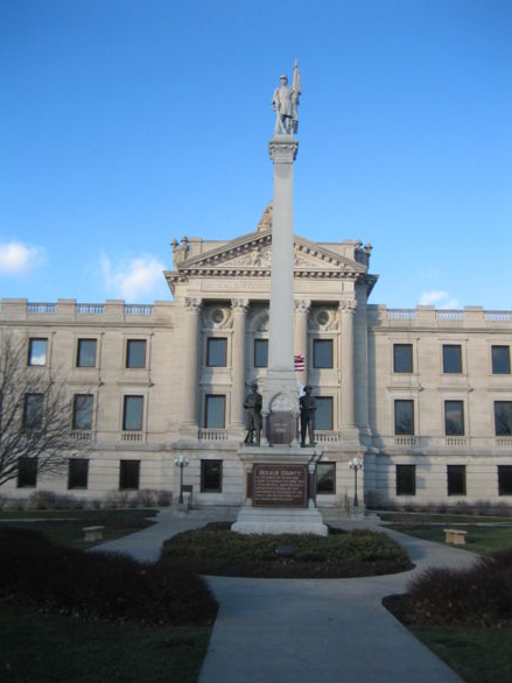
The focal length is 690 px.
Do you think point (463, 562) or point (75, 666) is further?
point (463, 562)

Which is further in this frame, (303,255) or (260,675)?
(303,255)

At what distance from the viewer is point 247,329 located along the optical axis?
50592 mm

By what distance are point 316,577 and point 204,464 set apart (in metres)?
32.7

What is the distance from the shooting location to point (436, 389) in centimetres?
5117

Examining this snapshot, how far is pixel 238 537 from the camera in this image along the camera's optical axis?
1773 centimetres

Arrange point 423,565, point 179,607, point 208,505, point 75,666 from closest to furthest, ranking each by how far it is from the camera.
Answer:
point 75,666 → point 179,607 → point 423,565 → point 208,505

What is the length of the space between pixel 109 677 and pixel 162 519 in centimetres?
3054

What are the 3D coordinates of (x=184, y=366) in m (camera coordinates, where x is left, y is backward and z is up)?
(5.08, -49.16, -1.79)

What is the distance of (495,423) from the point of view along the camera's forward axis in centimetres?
5099

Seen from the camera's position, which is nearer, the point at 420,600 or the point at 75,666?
the point at 75,666

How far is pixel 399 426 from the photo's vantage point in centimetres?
5099

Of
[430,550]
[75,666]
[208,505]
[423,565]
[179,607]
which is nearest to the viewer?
[75,666]

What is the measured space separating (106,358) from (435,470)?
83.6 ft

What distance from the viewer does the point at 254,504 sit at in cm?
1941

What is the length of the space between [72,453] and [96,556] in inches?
1508

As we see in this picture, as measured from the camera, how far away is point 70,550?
1231 cm

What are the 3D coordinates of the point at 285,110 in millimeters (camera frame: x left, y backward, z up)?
(-1004, -23675, 7969)

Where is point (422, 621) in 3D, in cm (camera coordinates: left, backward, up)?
(-264, -1089, -444)

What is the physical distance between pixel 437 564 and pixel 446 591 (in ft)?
24.5

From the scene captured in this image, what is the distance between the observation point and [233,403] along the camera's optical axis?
48.6m

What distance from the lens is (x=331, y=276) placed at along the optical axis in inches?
1957

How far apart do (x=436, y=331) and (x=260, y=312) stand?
44.1ft
